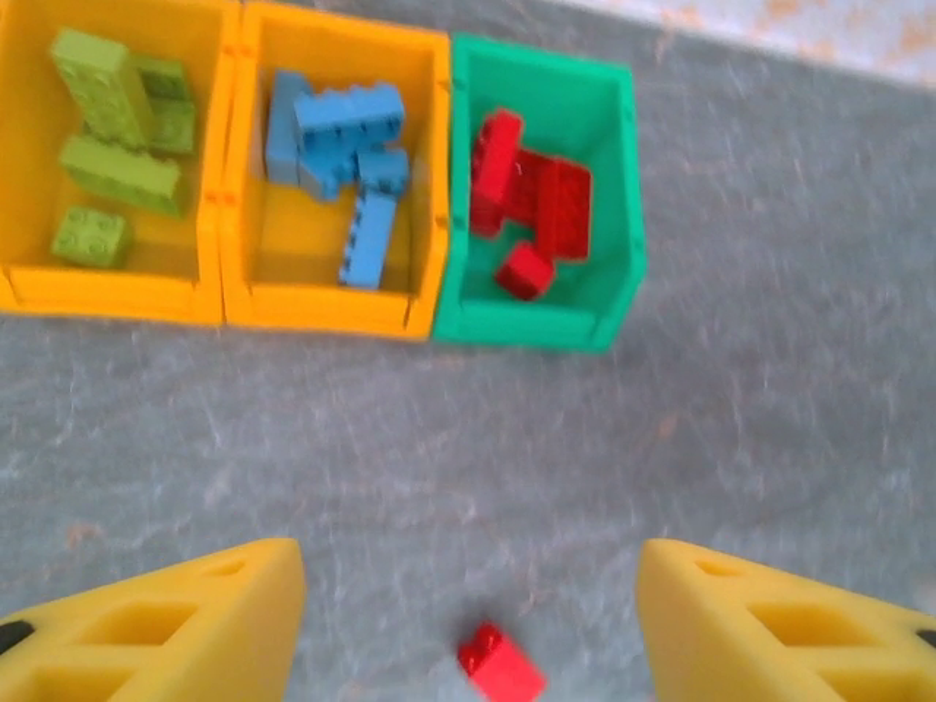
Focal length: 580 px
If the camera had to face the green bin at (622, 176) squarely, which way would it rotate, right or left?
right
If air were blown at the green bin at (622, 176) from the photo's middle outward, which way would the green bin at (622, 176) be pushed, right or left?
right
